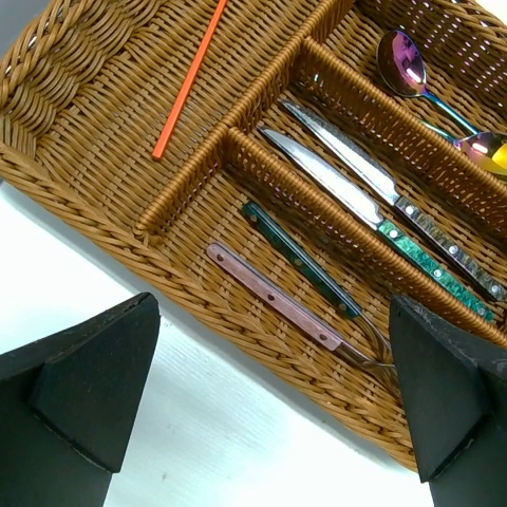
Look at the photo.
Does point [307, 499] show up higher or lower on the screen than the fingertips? lower
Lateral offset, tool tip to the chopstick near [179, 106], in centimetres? left: 7.6 centimetres
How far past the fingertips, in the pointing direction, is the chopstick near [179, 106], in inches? 7.9 inches
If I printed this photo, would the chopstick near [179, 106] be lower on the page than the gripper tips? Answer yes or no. no
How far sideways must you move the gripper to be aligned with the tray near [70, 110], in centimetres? left: 15.2 centimetres
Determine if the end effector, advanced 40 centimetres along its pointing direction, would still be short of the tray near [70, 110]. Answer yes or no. no
